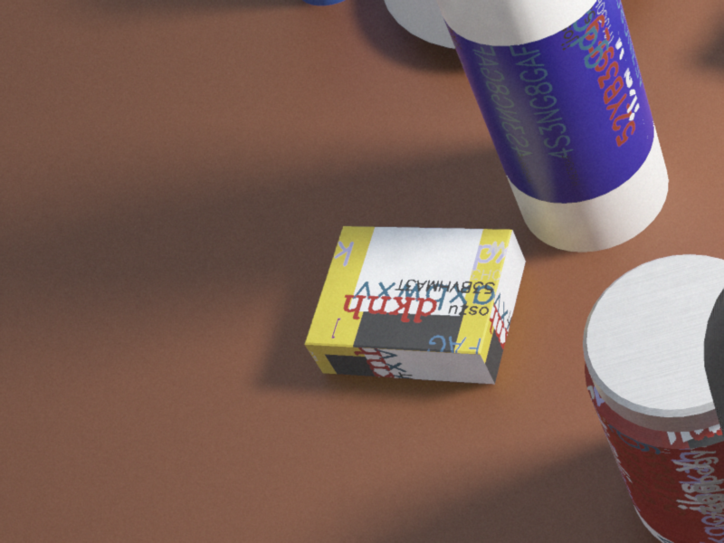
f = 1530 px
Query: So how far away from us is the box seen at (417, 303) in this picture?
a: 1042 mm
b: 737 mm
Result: b
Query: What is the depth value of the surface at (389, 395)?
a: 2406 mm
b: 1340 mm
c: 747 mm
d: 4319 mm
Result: c
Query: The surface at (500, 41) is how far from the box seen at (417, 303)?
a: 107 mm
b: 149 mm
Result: b
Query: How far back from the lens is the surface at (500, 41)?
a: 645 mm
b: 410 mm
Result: a
